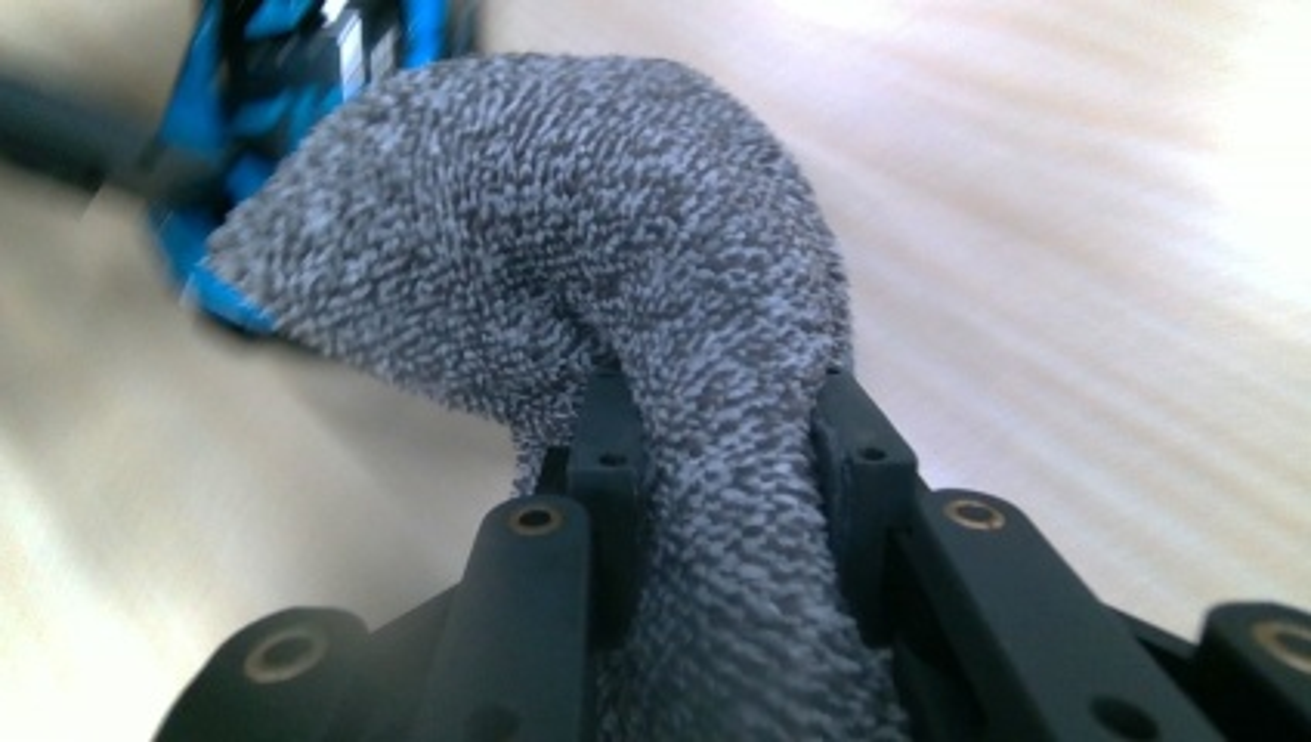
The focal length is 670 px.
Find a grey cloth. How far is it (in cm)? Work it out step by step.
Position in the image: (539, 217)
Edges: (391, 78), (888, 678)
Apparent size = √((888 - 391)² + (678 - 78)²) = 779 px
True size ≈ 9.7 cm
Distance from the camera = focal length · true size / apparent size = 670 · 9.7 / 779 = 8.3 cm
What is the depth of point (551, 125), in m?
0.09
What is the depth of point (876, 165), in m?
0.15
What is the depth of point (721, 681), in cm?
6.6
